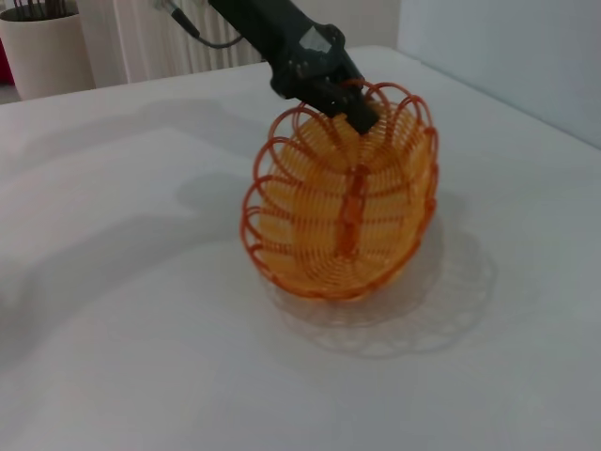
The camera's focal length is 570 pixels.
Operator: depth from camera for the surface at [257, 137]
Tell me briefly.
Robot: The surface at [257, 137] sits about 56.8 cm away.
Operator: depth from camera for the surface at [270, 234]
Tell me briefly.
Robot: The surface at [270, 234] sits about 40.3 cm away.
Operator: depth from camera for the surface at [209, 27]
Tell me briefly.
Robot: The surface at [209, 27] sits about 149.3 cm away.
